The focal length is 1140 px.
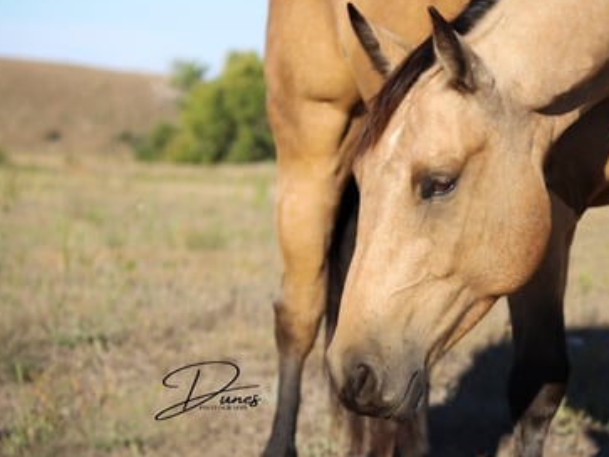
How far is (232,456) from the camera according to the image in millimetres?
5298

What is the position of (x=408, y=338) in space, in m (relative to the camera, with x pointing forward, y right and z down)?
(2.81, 0.26, 0.27)

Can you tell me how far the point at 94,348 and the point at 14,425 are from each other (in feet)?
4.19

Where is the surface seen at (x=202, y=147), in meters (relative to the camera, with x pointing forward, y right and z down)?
(22.84, -2.03, -1.63)

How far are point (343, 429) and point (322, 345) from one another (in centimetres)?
69

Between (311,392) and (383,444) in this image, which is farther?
(311,392)

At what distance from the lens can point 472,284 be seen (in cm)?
289

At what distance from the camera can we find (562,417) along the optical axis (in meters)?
5.62

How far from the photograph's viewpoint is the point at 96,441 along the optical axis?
5364mm

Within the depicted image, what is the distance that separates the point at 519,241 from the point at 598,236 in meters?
8.00

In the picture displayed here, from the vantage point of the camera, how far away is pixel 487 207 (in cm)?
286

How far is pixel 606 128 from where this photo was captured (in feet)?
11.6

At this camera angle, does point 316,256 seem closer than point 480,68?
No

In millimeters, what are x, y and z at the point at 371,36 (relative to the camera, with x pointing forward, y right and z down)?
(3016, 179, -514)

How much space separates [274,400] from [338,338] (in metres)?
3.19

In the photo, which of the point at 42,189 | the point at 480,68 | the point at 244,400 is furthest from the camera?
the point at 42,189

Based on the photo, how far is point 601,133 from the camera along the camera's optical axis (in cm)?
353

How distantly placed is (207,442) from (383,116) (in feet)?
9.89

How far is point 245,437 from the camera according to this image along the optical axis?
5.50 m

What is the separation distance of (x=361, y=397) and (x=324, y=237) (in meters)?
2.10

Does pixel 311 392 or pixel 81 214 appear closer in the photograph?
pixel 311 392

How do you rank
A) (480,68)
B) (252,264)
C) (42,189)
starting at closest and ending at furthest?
(480,68)
(252,264)
(42,189)

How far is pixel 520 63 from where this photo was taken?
2.86 metres
